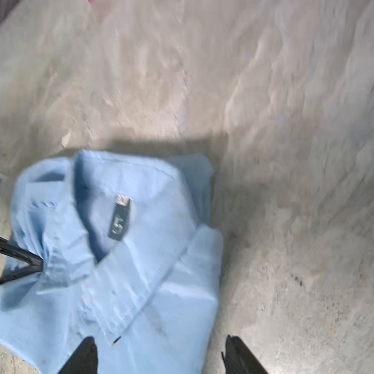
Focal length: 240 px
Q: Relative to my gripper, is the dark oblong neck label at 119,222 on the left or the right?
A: left
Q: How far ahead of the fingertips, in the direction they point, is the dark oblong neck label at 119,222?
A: 14.2 centimeters
